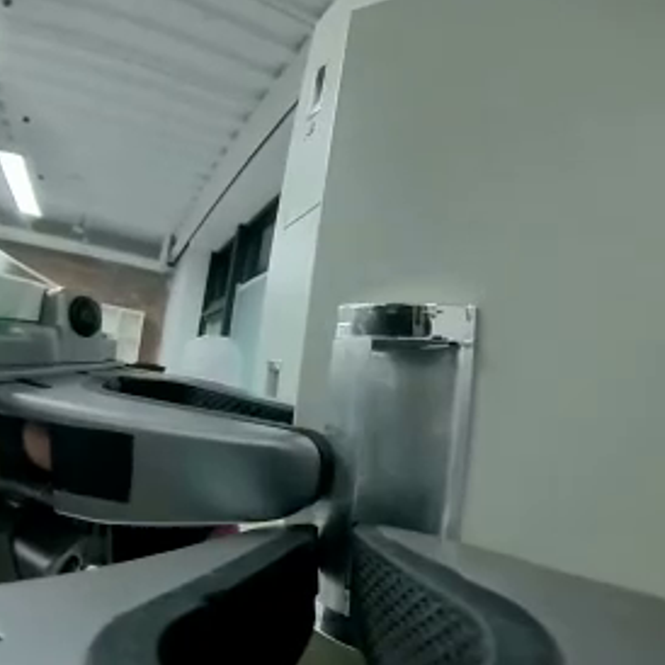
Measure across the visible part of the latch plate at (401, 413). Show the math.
Actual size ≈ 4.3 cm
Opposite edges: (331, 411), (469, 421)
Size in pixels = sqrt((469 - 331)^2 + (421 - 411)^2) = 138 px
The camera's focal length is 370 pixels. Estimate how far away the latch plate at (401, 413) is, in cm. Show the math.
Depth = focal length * actual size / size in pixels = 370 * 4.3 / 138 = 11.5 cm
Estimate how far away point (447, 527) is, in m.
0.100
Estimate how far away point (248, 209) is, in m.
3.090
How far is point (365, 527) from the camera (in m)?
0.103
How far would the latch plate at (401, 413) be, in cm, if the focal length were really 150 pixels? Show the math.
Depth = focal length * actual size / size in pixels = 150 * 4.3 / 138 = 4.7 cm
